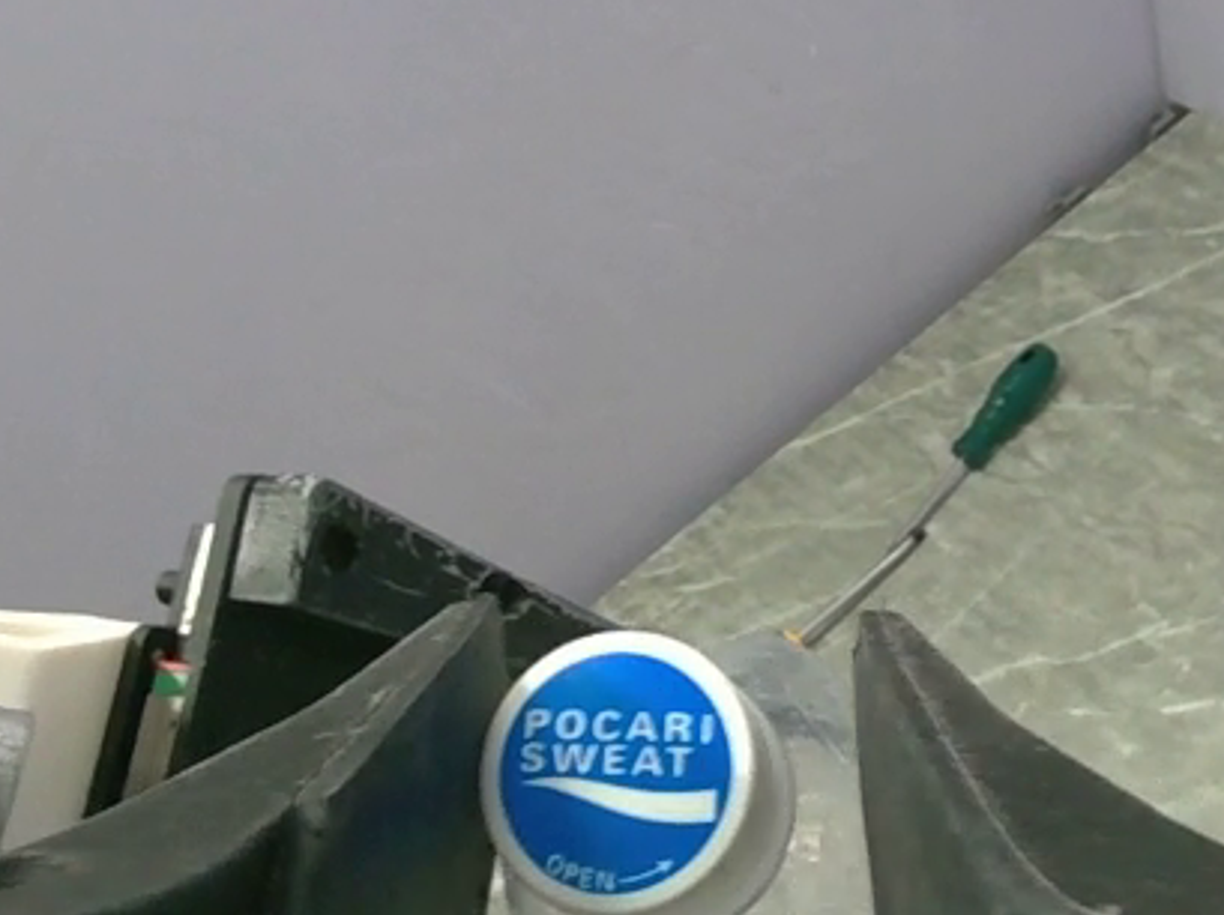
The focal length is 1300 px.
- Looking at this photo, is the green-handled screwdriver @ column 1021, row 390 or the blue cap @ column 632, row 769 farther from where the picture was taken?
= green-handled screwdriver
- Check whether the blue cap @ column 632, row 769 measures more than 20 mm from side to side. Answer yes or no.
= yes
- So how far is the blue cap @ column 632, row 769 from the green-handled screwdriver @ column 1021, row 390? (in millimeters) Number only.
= 673
